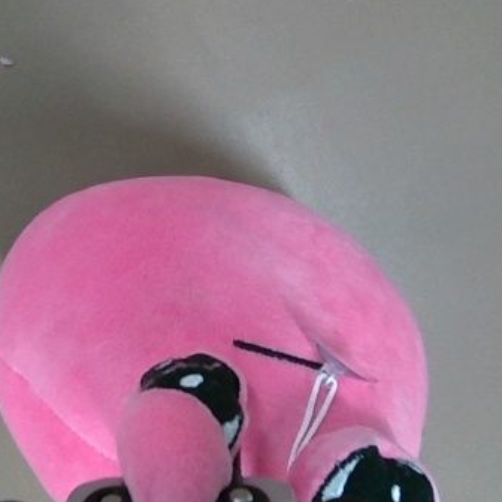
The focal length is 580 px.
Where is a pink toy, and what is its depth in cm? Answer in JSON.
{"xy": [186, 321], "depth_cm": 22.4}
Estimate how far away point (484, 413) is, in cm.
39.7
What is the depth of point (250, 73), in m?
0.347
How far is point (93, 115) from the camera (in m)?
0.347
